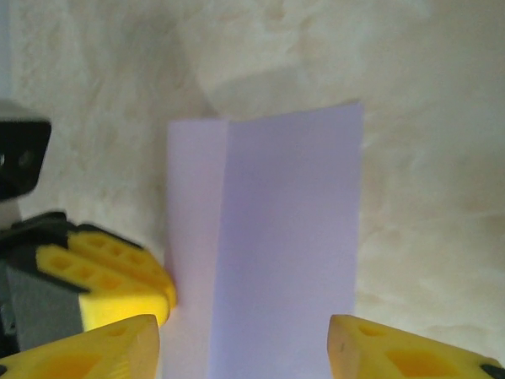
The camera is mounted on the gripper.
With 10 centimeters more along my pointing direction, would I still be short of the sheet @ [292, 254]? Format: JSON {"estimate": false}
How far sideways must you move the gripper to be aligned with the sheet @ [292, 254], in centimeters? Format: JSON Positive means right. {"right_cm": 2.5}
